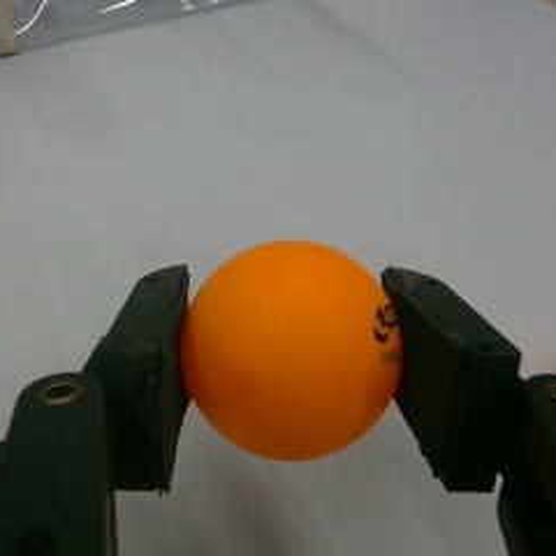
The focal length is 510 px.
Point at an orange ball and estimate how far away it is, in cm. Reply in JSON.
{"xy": [290, 344], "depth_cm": 6.7}
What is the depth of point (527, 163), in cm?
23.4
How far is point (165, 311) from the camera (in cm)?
7.4
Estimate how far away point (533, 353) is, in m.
0.169
